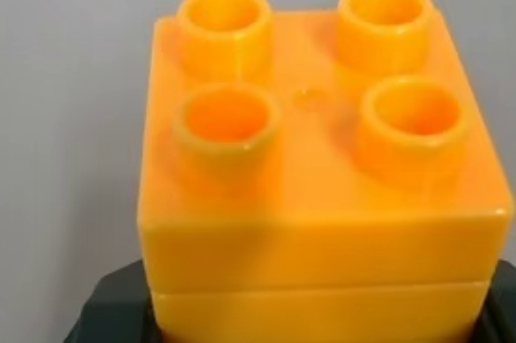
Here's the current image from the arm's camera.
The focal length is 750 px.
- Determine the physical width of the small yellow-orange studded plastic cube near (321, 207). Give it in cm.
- 3.3 cm
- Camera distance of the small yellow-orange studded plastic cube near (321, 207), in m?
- 0.065 m
